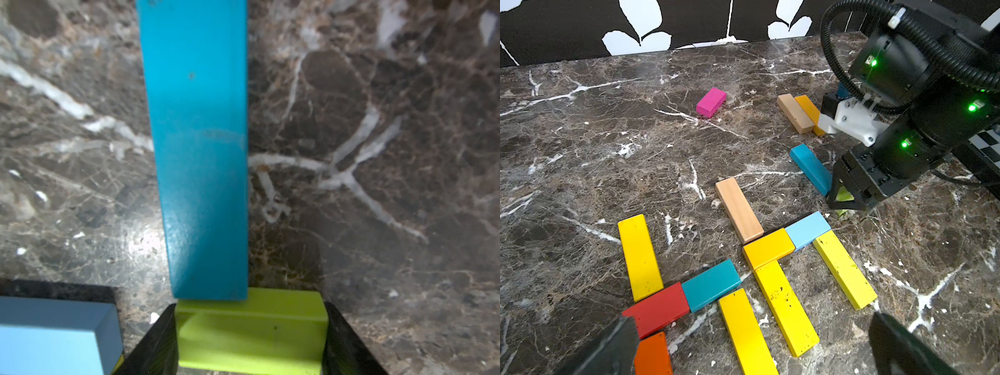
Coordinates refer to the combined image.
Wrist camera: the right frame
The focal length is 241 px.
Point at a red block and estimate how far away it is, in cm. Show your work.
Position in the image: (657, 310)
Opposite edges: (650, 296), (665, 325)
Size in the image = sqrt((665 - 650)**2 + (325 - 296)**2) = 33 px
Actual size ~ 3.1 cm
Depth = focal length * actual size / size in the image = 241 * 3.1 / 33 = 22.6 cm
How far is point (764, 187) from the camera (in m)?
0.362
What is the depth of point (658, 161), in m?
0.359
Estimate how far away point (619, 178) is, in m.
0.334
